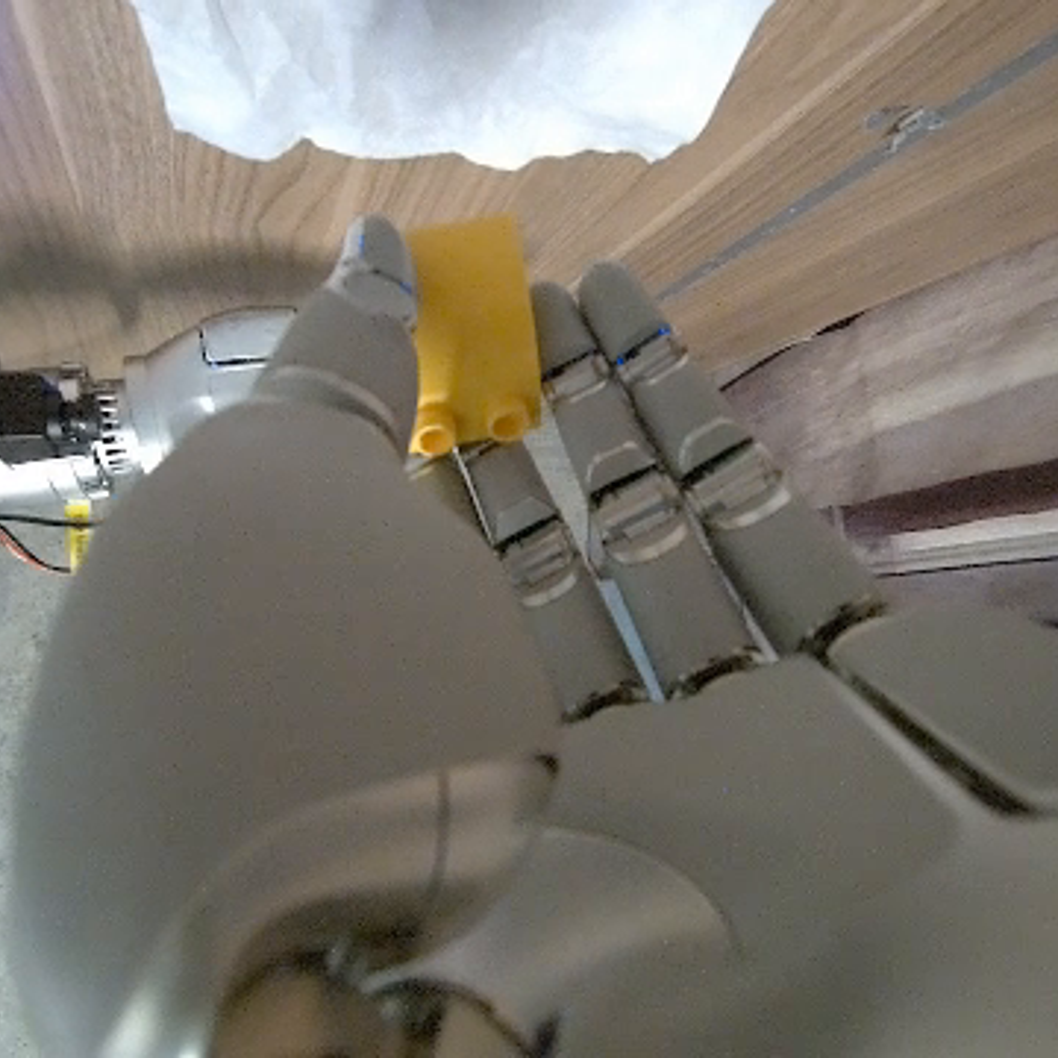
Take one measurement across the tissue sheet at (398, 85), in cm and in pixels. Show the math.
Real span ≈ 19.4 cm
Endpoints: (160, 85), (727, 85)
Span in the image = 727 - 160 = 567 px
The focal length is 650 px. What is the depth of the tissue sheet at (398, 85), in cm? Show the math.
Distance = focal length * real span / span in the image = 650 * 19.4 / 567 = 22.2 cm
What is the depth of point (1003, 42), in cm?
25.6
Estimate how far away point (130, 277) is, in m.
0.341
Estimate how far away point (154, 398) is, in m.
0.315
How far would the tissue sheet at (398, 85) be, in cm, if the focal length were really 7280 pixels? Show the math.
Distance = focal length * real span / span in the image = 7280 * 19.4 / 567 = 249.1 cm
